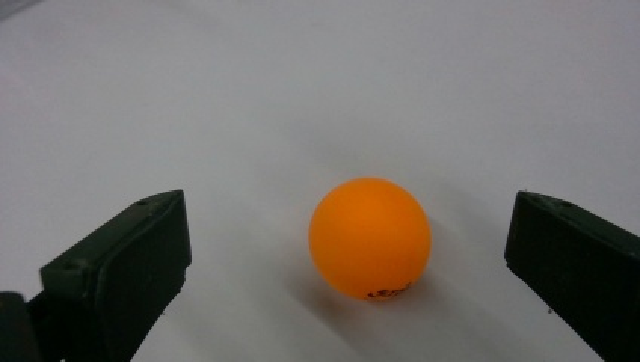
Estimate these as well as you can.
Which is farther from the spot the photo was taken from, the point at (557, 195) or the point at (580, 56)? -> the point at (580, 56)
Guess how far the point at (151, 119) is from the lens. Measure in centimeters. -> approx. 16.5 cm
the point at (322, 211) further than 7 cm from cam
Return a boolean. -> true
For this image, determine the depth of the point at (323, 204). Measure in centimeters. -> approx. 10.7 cm
For the point at (361, 187) and the point at (61, 74), whose distance to the camera is larger? -> the point at (61, 74)
